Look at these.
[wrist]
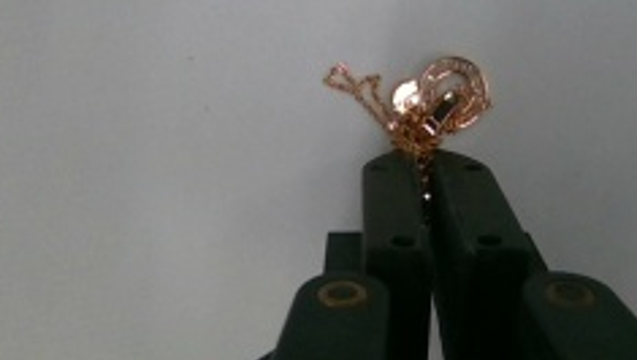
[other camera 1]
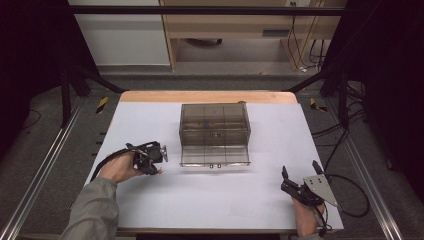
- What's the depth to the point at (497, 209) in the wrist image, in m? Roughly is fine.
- About 0.08m.
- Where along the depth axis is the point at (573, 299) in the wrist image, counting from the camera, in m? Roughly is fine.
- The depth is 0.07m.
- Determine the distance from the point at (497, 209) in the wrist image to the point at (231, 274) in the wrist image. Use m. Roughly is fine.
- I get 0.06m.
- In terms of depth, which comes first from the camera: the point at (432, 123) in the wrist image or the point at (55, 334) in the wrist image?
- the point at (432, 123) in the wrist image
